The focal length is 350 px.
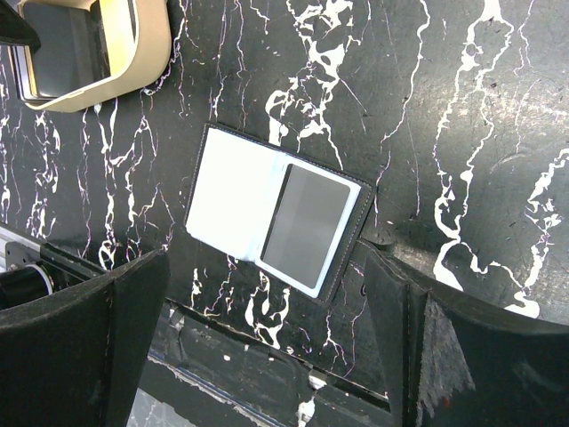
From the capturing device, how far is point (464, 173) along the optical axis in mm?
222

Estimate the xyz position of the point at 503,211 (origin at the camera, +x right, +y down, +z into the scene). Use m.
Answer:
(0.135, -0.003, 0.215)

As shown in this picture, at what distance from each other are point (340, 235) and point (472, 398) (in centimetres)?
18.8

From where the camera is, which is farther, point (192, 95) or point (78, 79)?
point (78, 79)

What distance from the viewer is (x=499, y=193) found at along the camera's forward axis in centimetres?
21.5

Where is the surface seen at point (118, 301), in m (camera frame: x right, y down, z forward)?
(-0.048, 0.024, 0.100)

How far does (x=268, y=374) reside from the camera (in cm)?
31.9

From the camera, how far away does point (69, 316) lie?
7.7 centimetres

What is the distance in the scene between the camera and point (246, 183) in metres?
0.286

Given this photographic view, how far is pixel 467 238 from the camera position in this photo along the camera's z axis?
226 millimetres

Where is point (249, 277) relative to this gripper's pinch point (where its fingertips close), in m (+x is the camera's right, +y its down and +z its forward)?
(-0.024, 0.037, 0.161)

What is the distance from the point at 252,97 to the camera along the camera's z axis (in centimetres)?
28.4

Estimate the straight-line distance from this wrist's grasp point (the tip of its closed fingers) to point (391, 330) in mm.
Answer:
59

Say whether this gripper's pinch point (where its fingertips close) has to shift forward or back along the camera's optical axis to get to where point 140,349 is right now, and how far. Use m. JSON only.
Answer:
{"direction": "back", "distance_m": 0.033}

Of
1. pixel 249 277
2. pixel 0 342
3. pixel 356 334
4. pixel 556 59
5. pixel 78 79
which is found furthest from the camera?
pixel 78 79

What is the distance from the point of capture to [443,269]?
0.772 feet

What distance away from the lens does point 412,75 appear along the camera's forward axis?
22.8 centimetres

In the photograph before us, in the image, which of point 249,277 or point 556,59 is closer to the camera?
point 556,59

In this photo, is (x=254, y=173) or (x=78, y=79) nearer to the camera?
(x=254, y=173)

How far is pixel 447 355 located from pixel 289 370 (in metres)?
0.254

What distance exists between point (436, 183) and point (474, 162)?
2.6 centimetres

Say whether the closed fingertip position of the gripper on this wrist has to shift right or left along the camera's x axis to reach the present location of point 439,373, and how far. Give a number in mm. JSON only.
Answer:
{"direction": "right", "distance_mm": 45}

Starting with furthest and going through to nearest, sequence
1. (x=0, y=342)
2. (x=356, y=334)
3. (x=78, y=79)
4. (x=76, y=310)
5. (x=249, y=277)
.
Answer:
(x=78, y=79) > (x=249, y=277) > (x=356, y=334) > (x=76, y=310) > (x=0, y=342)

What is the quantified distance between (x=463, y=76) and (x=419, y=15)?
1.92 inches

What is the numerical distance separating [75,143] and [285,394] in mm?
354

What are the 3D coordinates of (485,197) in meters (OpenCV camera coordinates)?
(0.126, -0.012, 0.218)

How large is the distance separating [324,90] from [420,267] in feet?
0.472
